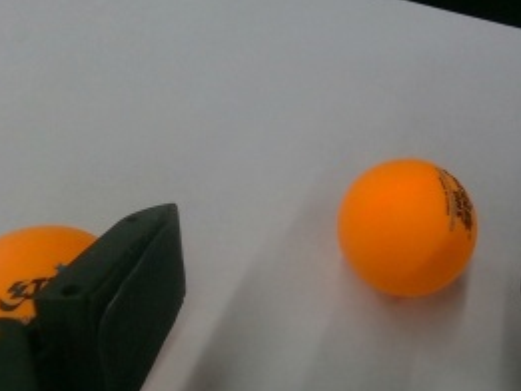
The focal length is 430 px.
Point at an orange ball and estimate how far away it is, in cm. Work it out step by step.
Position in the image: (406, 226)
Edges: (338, 227), (476, 227)
Apparent size = 476 − 338 = 138 px
True size ≈ 3.7 cm
Depth = focal length × true size / apparent size = 430 × 3.7 / 138 = 11.5 cm
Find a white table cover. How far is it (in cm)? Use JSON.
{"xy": [186, 88], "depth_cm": 20.0}
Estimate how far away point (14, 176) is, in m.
0.157
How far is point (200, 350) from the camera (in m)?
0.121
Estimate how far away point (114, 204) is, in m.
0.152
